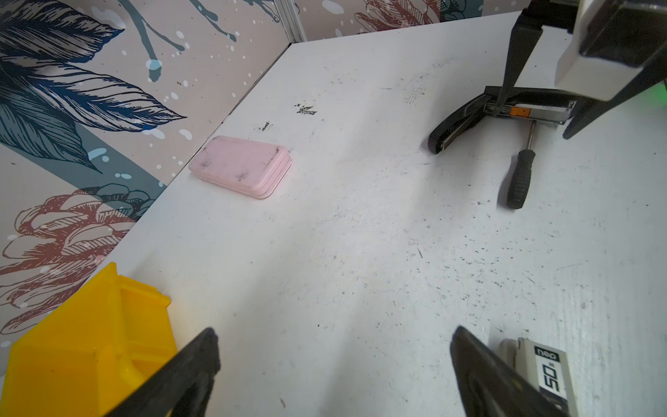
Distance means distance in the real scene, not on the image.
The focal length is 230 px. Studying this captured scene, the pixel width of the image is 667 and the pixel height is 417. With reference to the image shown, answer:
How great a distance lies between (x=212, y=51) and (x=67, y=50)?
0.26m

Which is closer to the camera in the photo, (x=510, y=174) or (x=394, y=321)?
(x=394, y=321)

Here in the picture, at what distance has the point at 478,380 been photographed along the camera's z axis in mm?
77

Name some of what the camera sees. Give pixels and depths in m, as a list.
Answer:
- yellow bin [82,343]: 0.288 m
- opened black stapler [459,126]: 0.305 m
- screwdriver [520,178]: 0.244 m

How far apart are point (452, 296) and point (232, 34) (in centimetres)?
71.0

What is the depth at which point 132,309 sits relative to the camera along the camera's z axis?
255mm

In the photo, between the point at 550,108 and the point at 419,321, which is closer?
the point at 419,321

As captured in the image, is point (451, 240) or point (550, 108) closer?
point (451, 240)

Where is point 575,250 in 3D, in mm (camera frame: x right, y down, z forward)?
(220, 40, 210)

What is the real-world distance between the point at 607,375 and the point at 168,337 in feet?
1.33

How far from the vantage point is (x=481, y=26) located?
449mm

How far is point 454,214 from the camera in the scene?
0.26 m

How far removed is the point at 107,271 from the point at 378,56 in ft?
1.86

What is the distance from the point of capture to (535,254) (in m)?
0.22

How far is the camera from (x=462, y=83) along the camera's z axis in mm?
377

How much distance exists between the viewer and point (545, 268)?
8.28 inches

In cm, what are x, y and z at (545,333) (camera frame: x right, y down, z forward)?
(17.1, 9.7, 18.7)

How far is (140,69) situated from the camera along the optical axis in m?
0.45
